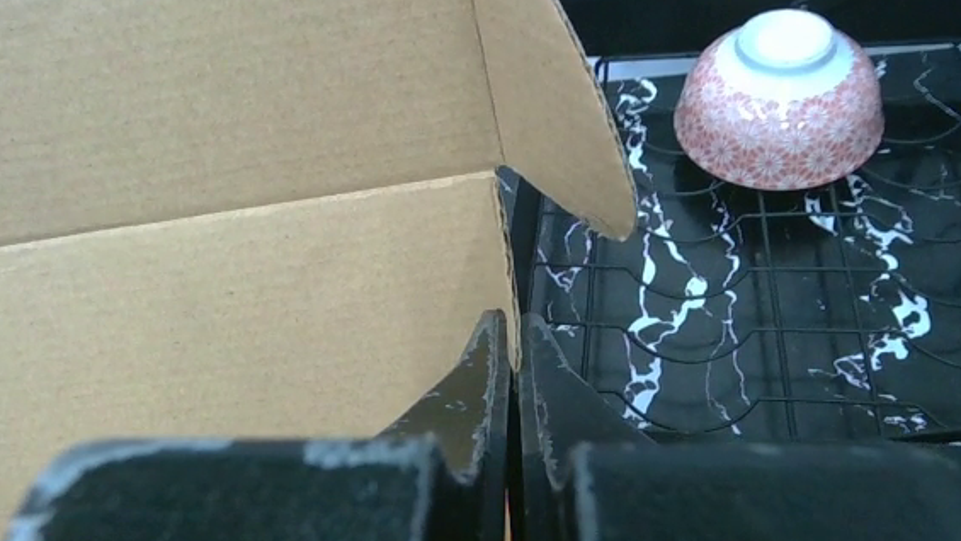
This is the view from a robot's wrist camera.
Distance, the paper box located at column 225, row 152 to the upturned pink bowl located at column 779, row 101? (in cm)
28.5
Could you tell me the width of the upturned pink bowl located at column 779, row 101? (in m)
0.105
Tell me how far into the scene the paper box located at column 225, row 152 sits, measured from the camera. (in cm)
14.6
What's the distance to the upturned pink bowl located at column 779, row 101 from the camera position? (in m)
0.343
